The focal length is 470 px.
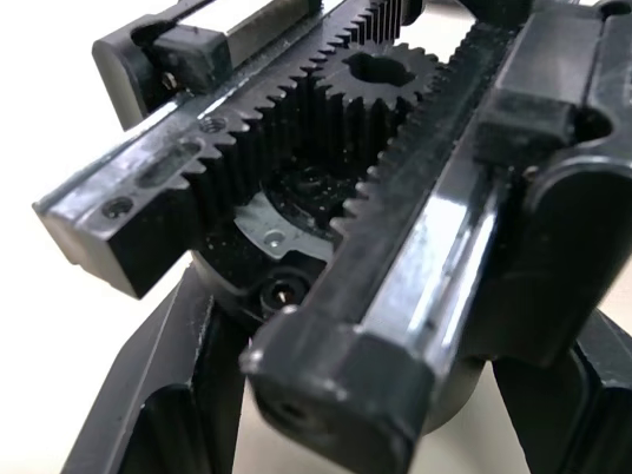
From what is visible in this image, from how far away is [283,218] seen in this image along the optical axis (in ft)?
0.207

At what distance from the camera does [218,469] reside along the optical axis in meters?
0.069

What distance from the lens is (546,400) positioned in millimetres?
68

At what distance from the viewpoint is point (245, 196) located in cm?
6.3

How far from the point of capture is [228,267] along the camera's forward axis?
6.2cm

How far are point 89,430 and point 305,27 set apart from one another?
6.2cm

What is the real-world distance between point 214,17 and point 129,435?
0.179ft

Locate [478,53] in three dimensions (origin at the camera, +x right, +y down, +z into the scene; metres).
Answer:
(0.023, -0.026, 0.064)

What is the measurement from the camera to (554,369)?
6.6cm

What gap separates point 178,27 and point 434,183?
0.131 ft

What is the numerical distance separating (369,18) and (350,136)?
0.022 m

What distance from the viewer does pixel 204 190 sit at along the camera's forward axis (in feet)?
0.181

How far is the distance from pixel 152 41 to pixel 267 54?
15 millimetres

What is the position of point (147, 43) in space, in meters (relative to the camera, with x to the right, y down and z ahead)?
(-0.023, -0.026, 0.062)

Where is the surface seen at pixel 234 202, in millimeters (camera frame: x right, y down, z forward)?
(-11, -5, 61)

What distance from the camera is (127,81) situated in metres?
0.060

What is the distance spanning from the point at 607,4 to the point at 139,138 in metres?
0.066

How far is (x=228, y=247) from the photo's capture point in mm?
63
